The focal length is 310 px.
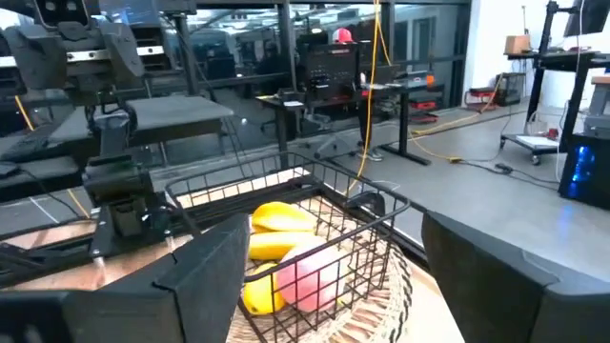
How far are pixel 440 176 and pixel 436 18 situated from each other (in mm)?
2787

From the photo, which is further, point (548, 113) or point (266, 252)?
point (548, 113)

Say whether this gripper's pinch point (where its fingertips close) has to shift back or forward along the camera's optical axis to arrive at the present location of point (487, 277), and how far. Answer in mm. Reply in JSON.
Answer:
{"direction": "back", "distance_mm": 36}

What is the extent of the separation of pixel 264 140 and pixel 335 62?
5.759 ft

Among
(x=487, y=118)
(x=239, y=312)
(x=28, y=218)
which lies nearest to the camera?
(x=239, y=312)

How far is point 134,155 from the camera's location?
1.648ft

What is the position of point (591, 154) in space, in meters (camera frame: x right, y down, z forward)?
(1.934, -0.114, 2.119)

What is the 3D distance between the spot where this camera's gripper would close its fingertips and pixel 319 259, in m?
0.223

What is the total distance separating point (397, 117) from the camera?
13.473 ft

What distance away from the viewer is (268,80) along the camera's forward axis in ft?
11.876

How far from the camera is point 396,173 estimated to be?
2.897 meters

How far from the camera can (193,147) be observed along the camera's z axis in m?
3.431

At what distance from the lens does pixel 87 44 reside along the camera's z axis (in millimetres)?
319

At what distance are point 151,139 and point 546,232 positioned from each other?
2252mm

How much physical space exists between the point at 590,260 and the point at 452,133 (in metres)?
2.485

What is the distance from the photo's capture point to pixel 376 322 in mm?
347

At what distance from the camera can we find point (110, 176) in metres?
0.467

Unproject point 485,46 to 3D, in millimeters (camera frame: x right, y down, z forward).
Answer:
(2574, -1854, 4544)

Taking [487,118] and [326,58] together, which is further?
[487,118]

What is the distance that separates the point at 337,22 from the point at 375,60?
1.530 m

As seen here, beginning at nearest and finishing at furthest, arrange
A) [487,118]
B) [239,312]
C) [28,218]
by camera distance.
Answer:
[239,312]
[28,218]
[487,118]

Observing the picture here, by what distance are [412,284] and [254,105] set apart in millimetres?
3481

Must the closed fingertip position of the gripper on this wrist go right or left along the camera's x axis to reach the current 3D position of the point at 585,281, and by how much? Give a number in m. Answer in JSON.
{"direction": "right", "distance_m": 0.043}

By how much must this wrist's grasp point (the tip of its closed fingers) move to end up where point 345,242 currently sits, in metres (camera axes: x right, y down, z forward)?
(0.044, 0.095, 0.387)

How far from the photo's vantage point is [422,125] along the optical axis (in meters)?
4.208

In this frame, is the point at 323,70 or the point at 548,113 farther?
the point at 548,113

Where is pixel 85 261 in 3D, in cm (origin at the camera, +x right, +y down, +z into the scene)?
(-36.0, 14.4, 48.7)
